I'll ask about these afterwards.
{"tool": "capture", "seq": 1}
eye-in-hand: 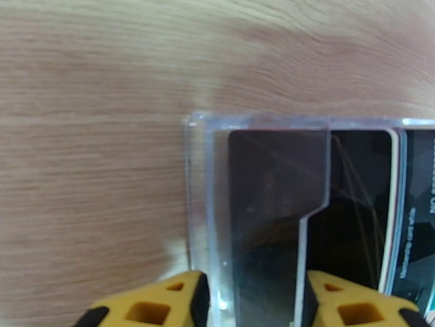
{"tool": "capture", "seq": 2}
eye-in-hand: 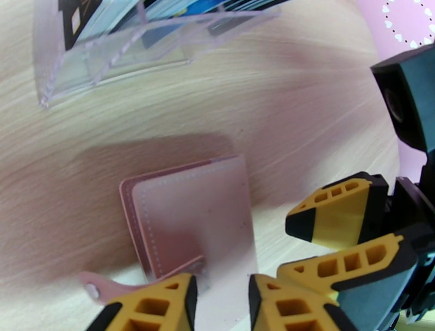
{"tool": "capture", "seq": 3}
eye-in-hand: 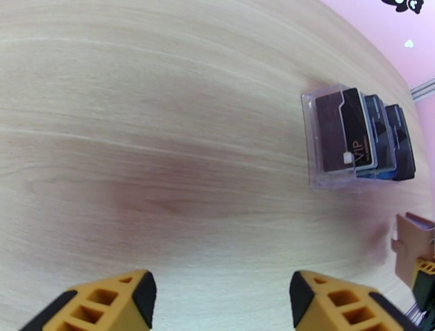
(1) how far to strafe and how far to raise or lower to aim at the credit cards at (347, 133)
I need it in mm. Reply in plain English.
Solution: Correction is 126 millimetres to the right and 25 millimetres up.
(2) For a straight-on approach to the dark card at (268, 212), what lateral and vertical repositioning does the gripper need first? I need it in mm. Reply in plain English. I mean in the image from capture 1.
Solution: Approximately 3 millimetres to the right and 25 millimetres up.
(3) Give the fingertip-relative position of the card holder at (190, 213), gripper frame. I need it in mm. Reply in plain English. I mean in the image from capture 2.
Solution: Estimate: 16 millimetres to the left, 16 millimetres up and 30 millimetres forward.
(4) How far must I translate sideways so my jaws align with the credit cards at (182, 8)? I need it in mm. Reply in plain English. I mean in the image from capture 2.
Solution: Just about 18 millimetres to the left.
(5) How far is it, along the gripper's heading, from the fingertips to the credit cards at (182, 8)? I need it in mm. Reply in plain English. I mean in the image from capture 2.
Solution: That'd be 42 millimetres.
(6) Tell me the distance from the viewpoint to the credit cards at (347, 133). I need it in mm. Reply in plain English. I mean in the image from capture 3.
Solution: Approximately 199 millimetres.
